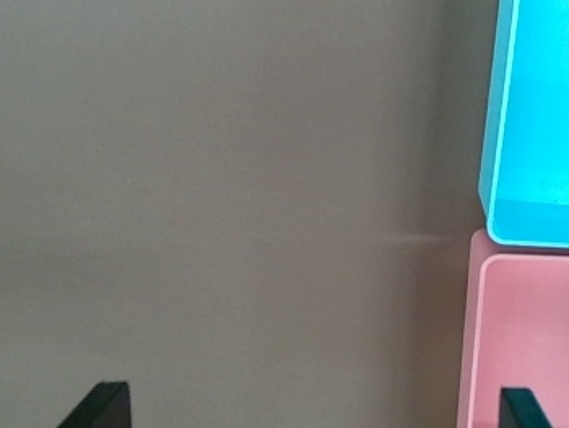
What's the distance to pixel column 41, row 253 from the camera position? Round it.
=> 63 cm
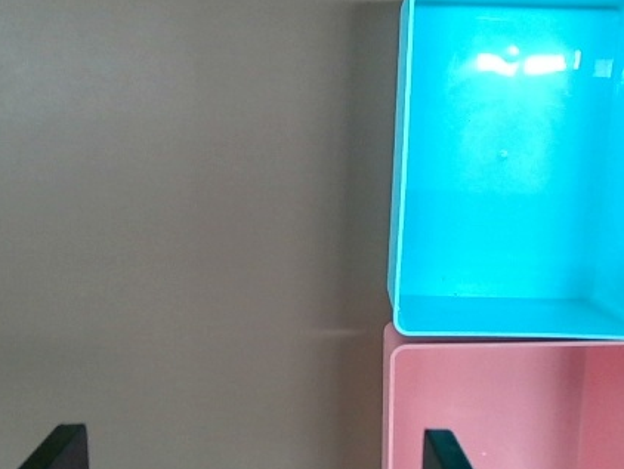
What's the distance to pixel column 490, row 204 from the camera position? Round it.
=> 60 cm
